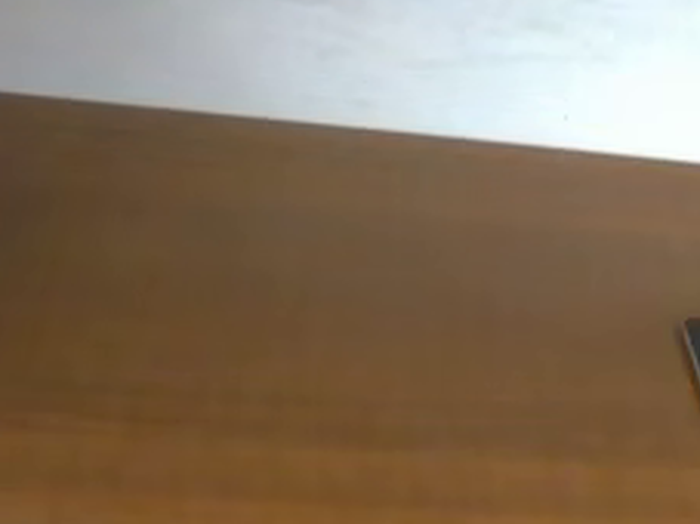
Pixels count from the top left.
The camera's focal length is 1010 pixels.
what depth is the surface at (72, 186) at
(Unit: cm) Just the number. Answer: 82.4
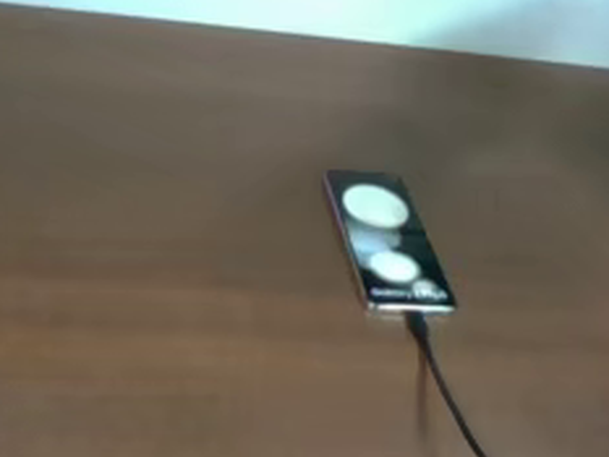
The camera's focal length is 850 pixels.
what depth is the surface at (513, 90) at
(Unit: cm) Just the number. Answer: 97.2
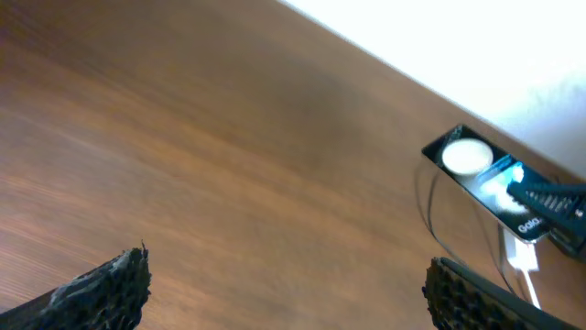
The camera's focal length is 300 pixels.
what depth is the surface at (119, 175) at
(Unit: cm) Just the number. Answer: 39.8
